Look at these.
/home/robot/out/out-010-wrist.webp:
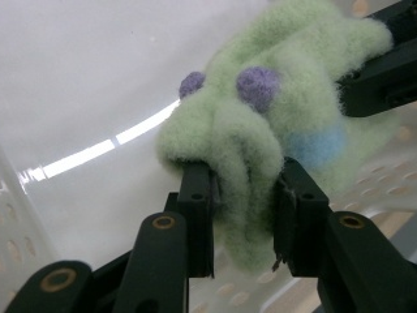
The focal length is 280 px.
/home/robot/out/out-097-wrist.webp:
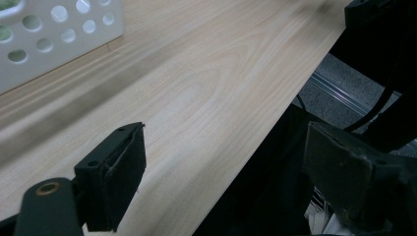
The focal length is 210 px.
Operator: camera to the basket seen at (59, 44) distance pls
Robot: Around 13.5 centimeters
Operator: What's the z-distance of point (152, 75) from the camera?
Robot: Around 16.2 centimeters
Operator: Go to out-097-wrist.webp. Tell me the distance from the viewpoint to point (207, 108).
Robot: Around 15.7 centimeters
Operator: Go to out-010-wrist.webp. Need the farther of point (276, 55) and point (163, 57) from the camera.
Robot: Point (163, 57)
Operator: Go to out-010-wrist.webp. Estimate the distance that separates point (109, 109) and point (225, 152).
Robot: Around 9.2 centimeters
